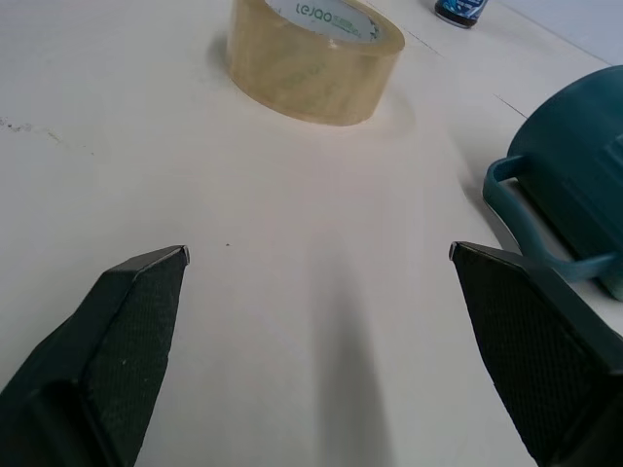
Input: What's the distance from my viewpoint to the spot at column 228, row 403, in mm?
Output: Roughly 111 mm
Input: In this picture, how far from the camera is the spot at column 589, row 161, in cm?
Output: Roughly 18.8 cm
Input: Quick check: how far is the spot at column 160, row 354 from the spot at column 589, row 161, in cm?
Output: Roughly 21.0 cm
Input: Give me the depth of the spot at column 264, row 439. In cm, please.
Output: Roughly 10.9 cm
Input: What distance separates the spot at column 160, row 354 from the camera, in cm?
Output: Roughly 8.0 cm
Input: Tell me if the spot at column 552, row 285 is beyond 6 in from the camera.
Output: No
